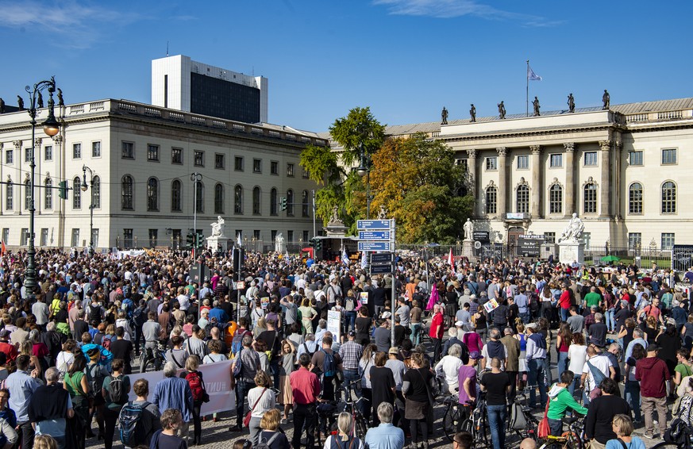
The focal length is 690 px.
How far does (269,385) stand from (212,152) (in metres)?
60.0

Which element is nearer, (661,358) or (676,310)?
(661,358)

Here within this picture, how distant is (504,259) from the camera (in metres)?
49.0

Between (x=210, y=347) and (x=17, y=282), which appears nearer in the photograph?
(x=210, y=347)

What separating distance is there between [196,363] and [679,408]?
293 inches

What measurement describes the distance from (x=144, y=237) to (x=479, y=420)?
54.1 m

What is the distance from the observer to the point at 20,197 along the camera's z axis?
65.8 metres

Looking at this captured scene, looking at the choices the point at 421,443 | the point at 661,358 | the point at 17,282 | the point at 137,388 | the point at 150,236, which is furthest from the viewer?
the point at 150,236

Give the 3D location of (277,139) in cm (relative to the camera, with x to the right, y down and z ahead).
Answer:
(-752, -929, 7506)

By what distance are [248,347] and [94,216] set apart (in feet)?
170

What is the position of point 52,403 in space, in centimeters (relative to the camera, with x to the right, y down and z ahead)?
(-390, 238, 916)

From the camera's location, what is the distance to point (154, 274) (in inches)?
1101

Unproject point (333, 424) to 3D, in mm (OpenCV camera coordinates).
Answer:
(-213, 3341, 11539)

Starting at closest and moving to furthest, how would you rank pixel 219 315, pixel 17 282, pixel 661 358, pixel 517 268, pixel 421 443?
1. pixel 421 443
2. pixel 661 358
3. pixel 219 315
4. pixel 17 282
5. pixel 517 268

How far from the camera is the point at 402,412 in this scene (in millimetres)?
11445

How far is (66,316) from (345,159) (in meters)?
54.0

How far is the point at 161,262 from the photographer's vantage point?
115ft

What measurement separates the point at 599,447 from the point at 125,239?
5499 cm

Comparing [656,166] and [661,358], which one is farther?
[656,166]

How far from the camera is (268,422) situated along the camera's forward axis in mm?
7930

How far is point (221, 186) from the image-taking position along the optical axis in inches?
2729

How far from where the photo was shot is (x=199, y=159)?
6688cm

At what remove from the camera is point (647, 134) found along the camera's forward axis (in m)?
65.4
